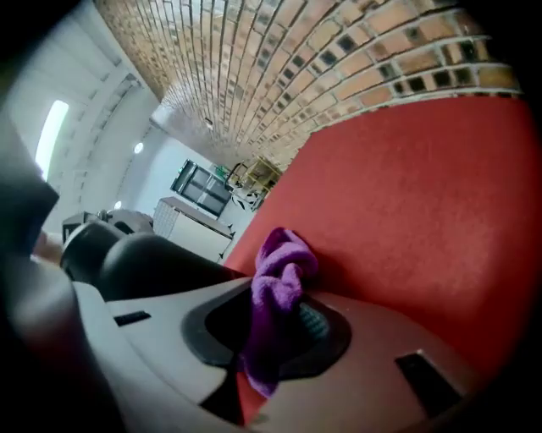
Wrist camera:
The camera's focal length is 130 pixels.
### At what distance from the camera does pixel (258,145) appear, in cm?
118.2

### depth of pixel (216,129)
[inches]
52.9

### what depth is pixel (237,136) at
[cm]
123.5

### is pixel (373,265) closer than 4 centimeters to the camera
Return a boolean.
false

